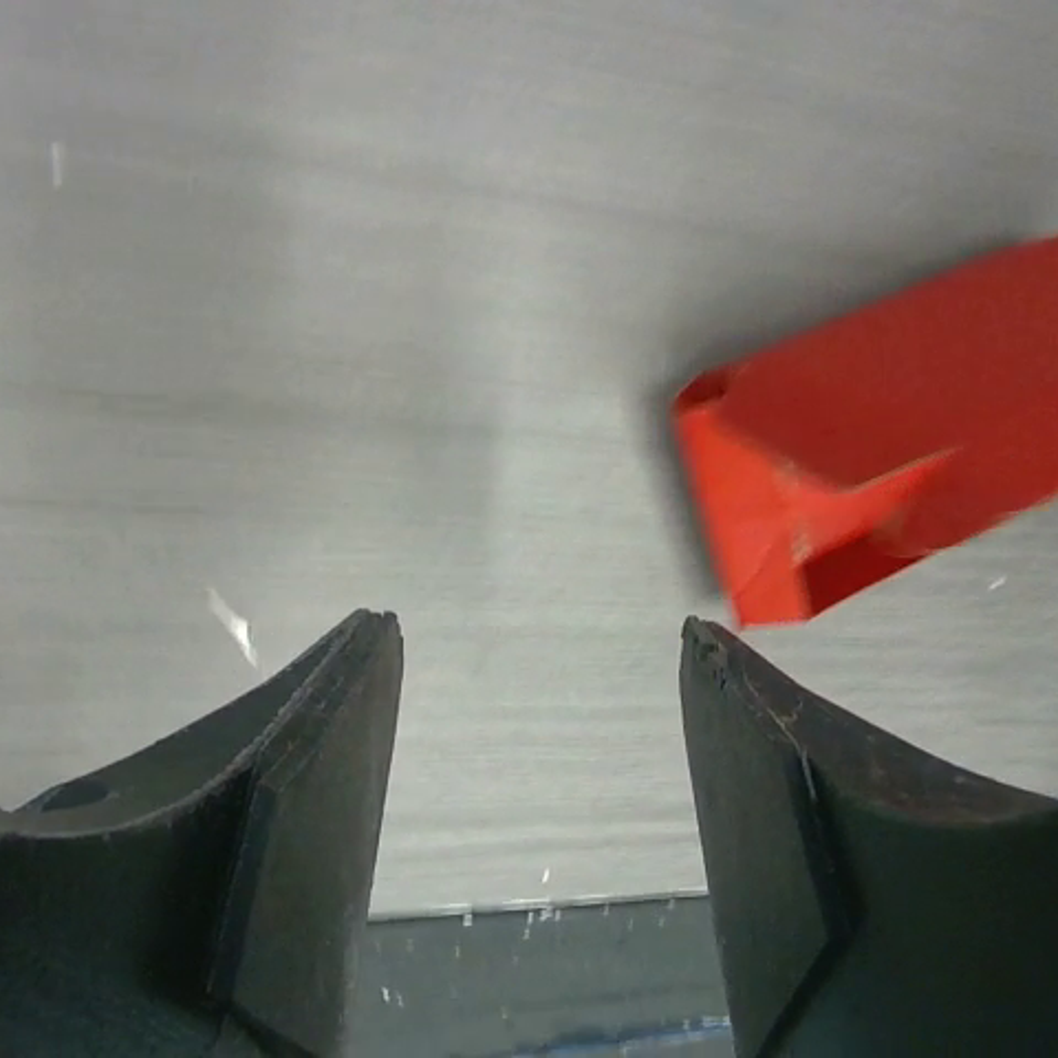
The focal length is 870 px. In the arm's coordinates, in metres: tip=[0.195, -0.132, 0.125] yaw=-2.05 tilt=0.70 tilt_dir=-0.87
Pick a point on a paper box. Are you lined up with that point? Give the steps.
Paper box: pixel (953, 397)
Spot straight below the gripper: (421, 510)
Offset right in the picture ≈ 0.116 m
Offset up in the picture ≈ 0.037 m
Picture right, in the arm's axes = (cos(yaw), sin(yaw)) = (cos(-2.05), sin(-2.05)) = (-0.461, -0.887)
Picture up, in the arm's axes = (-sin(yaw), cos(yaw)) = (0.887, -0.461)
Move = offset right × picture right + offset up × picture up = 0.116 × (-0.461, -0.887) + 0.037 × (0.887, -0.461) = (-0.021, -0.120) m
Target = tip + move = (0.195, -0.132) + (-0.021, -0.120) = (0.174, -0.252) m
Length of the move = √((-0.021)² + (-0.120)²) = 0.122 m
Lined up (within 0.02 m)? 0.122 ≥ 0.02, so no
